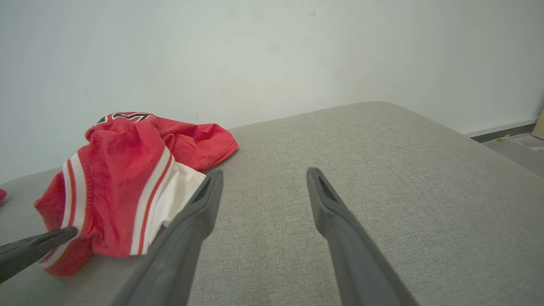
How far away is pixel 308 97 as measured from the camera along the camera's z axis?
625 mm

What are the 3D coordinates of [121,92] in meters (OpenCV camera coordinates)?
(-0.426, -0.217, 0.568)

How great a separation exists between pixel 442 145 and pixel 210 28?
1.838 ft

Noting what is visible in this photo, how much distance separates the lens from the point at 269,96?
0.614 m

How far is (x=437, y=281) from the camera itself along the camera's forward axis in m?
0.149

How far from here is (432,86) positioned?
25.15 inches

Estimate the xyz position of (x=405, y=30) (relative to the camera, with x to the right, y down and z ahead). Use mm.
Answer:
(359, -379, 553)

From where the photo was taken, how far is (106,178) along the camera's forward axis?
7.66 inches

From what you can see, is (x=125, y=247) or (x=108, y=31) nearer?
(x=125, y=247)

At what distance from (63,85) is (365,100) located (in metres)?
0.871

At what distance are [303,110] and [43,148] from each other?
2.720 feet

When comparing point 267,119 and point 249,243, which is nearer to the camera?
point 249,243

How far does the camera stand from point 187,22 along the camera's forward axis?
0.504 metres

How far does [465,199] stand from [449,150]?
0.099 m

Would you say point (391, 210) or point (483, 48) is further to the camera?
point (483, 48)

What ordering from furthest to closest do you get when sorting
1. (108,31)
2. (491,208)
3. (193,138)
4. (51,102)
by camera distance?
(51,102) > (108,31) > (193,138) > (491,208)

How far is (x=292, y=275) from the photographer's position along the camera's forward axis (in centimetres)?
17.6

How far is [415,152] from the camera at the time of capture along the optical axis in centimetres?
27.9

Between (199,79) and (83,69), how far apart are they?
305mm

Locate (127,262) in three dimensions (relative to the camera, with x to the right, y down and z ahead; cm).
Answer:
(-15.1, 9.6, 20.8)

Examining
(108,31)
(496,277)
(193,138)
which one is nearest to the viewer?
(496,277)

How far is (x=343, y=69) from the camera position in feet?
1.947

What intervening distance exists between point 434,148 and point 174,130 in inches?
14.60
